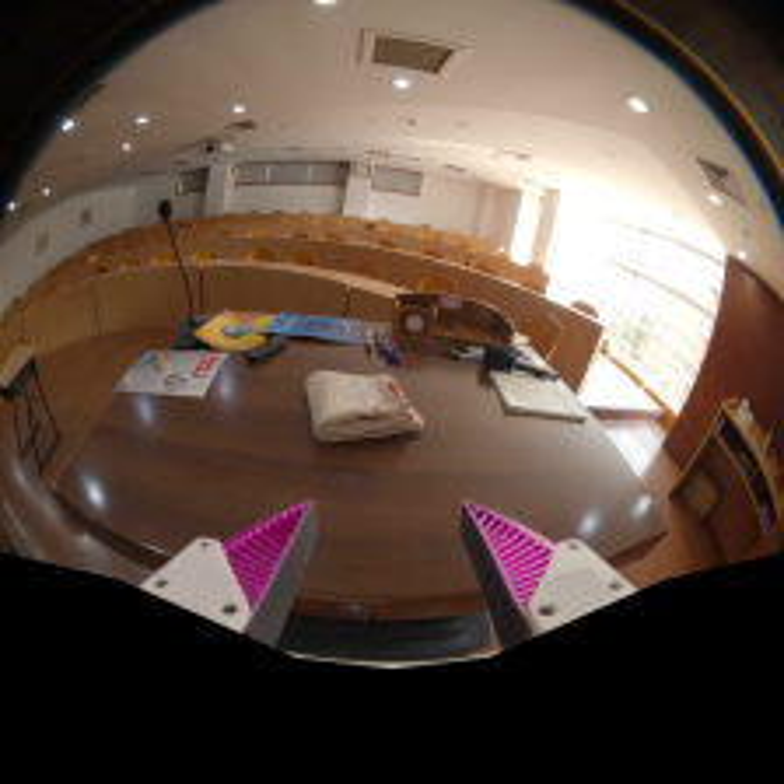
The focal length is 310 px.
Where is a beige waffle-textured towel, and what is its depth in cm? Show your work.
Position in the image: (344, 407)
Opposite edges: (313, 406), (411, 406)
Span in pixels = 411 - 313 = 98 px
True span ≈ 17.4 cm
Distance from the camera = focal length × true span / span in pixels = 310 × 17.4 / 98 = 55.0 cm
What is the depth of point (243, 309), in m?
2.59
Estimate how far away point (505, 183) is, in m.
5.04
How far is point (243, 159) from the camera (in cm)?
474.1
